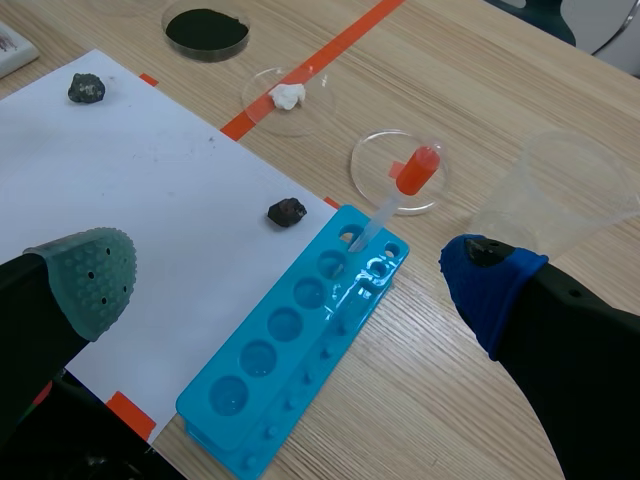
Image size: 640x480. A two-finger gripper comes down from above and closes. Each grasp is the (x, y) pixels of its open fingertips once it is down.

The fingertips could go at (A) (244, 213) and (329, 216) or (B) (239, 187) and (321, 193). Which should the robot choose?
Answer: A

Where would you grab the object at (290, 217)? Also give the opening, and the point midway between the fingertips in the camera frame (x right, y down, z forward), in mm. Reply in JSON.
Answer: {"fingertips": [[286, 197], [288, 238]], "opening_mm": 38, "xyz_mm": [-31, -17, 313]}

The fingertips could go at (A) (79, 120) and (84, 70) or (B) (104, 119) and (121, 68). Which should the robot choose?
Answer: A

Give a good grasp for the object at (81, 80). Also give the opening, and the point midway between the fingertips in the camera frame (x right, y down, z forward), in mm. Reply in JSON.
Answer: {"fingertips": [[48, 99], [128, 95]], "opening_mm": 66, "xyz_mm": [-210, -125, 343]}

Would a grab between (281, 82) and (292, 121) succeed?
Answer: Yes

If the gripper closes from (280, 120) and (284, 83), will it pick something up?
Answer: Yes

